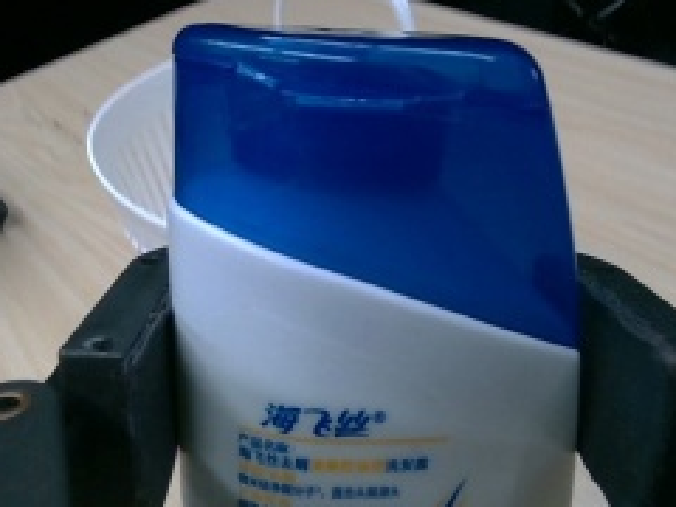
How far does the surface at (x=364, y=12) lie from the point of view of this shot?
~56.8 cm.
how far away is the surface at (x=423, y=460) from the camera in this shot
~7.6 cm.
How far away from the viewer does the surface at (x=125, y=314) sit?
~7.7 cm.
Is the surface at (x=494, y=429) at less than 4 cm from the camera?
No.
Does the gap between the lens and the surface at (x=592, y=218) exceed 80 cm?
No.
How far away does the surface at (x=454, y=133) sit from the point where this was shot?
~7.2 cm.
